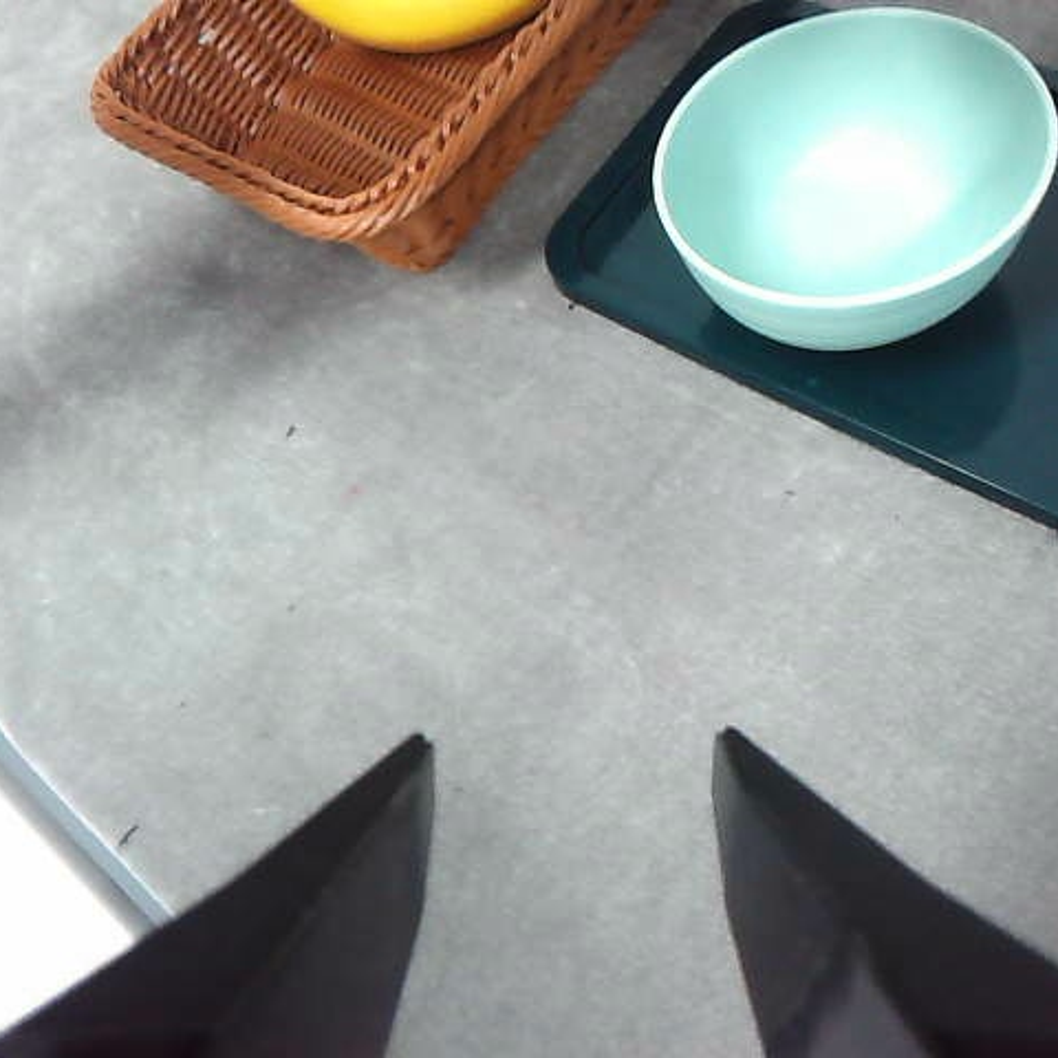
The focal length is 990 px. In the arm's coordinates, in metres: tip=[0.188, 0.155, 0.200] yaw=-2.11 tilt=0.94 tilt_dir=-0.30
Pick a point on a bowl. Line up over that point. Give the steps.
Bowl: pixel (858, 179)
Spot straight below the gripper: (766, 956)
Offset right in the picture ≈ 0.060 m
Offset up in the picture ≈ 0.253 m
Picture right, in the arm's axes = (cos(yaw), sin(yaw)) = (cos(-2.11), sin(-2.11)) = (-0.513, -0.858)
Picture up, in the arm's axes = (-sin(yaw), cos(yaw)) = (0.858, -0.513)
Move = offset right × picture right + offset up × picture up = 0.060 × (-0.513, -0.858) + 0.253 × (0.858, -0.513) = (0.186, -0.181) m
Goal = tip + move = (0.188, 0.155) + (0.186, -0.181) = (0.374, -0.026) m
Distance to move = √(0.186² + (-0.181)²) = 0.260 m
Already lined up (within 0.02 m)? 0.260 ≥ 0.02, so no
